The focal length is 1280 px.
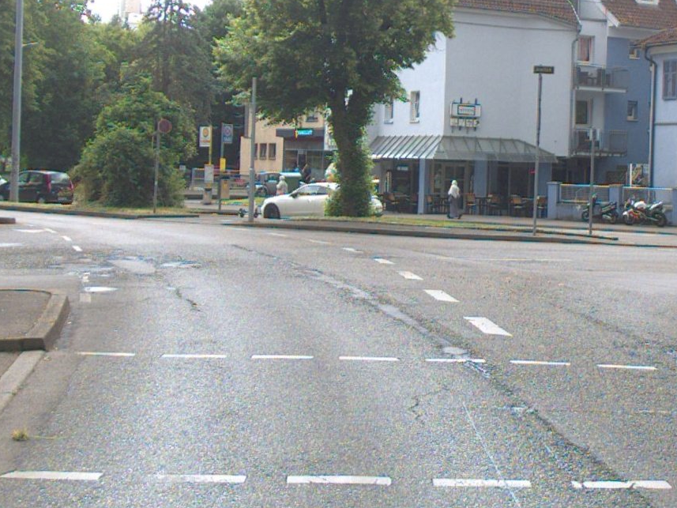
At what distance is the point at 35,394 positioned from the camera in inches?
335

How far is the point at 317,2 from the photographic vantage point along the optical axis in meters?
39.6

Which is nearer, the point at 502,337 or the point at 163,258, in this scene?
the point at 502,337

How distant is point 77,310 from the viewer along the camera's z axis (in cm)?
1364

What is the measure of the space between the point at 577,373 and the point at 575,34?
4948 cm

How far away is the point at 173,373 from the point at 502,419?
9.02 ft

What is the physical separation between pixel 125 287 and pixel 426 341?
598 centimetres

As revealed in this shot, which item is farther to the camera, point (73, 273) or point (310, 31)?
point (310, 31)

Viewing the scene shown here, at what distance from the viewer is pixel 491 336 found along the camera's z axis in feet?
38.5

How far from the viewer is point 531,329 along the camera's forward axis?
12.5m

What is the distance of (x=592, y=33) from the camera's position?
2330 inches

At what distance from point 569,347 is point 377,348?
1.74 metres

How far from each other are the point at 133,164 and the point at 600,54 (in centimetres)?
2581

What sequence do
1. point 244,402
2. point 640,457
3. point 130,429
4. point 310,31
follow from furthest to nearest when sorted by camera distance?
point 310,31 > point 244,402 > point 130,429 > point 640,457

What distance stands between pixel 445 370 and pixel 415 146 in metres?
48.1

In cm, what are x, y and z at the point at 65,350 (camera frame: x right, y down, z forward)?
(-224, 74, 1076)

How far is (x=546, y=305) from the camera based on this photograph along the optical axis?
1509 cm

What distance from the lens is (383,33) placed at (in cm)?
3671

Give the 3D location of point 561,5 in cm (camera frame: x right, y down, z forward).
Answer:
(1034, -1102, 5831)

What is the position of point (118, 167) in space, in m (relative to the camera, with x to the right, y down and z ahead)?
(-7.35, -2.75, 43.33)

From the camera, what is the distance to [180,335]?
38.4ft

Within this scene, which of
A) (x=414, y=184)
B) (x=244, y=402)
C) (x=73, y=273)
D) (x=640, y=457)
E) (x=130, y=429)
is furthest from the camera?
(x=414, y=184)

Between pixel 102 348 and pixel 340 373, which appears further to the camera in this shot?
pixel 102 348
